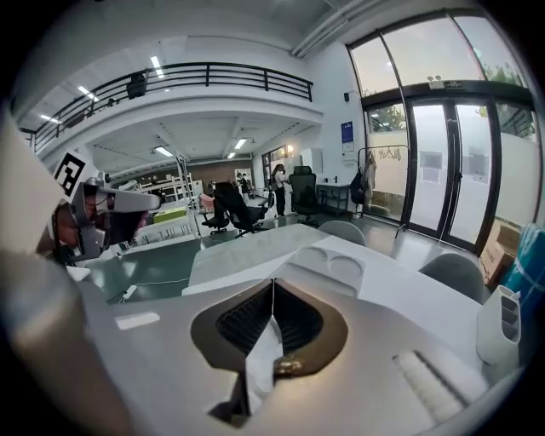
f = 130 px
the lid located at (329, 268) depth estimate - 0.3 metres.
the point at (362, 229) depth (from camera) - 2.0 metres.
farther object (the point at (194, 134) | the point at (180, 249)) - The point at (194, 134).
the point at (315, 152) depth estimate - 2.9 metres.
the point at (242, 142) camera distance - 3.6 metres.
